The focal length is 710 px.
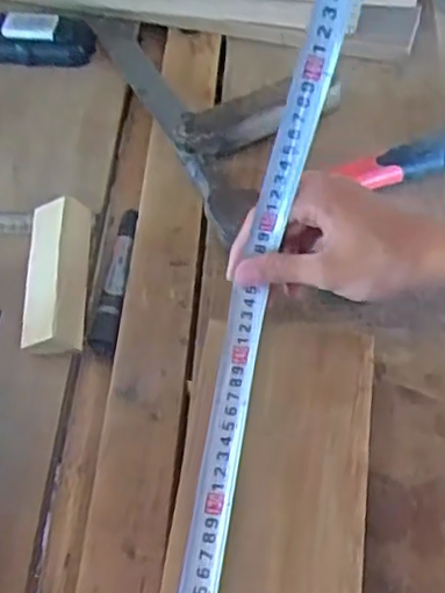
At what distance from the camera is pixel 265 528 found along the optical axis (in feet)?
1.304

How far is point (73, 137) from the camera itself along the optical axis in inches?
25.47

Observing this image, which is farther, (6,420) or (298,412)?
(6,420)

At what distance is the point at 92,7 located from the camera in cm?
72.0

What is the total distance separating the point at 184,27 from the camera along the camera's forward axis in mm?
713

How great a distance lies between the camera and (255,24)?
685 mm

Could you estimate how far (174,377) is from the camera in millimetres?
511

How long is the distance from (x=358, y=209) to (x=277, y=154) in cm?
6.1

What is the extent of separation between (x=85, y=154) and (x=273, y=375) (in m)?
0.292

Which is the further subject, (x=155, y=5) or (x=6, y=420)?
(x=155, y=5)

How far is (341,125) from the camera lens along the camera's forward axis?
649 mm

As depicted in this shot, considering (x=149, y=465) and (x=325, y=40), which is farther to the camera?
(x=149, y=465)

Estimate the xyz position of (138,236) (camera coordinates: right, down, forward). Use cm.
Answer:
(-6.7, -4.8, 58.1)

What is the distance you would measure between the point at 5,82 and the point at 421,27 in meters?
0.391

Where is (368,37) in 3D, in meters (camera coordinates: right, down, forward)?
(0.131, -0.229, 0.644)

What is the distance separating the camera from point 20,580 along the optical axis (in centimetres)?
46.3

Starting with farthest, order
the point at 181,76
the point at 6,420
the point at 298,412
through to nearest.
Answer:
the point at 181,76 → the point at 6,420 → the point at 298,412

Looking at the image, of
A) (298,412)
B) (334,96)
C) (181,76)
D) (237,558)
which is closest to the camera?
(237,558)

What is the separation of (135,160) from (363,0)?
24.2 centimetres

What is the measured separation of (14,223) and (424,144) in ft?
1.130

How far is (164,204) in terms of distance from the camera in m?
0.596

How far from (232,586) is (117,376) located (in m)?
0.185

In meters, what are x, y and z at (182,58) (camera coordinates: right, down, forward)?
(-0.037, -0.228, 0.708)
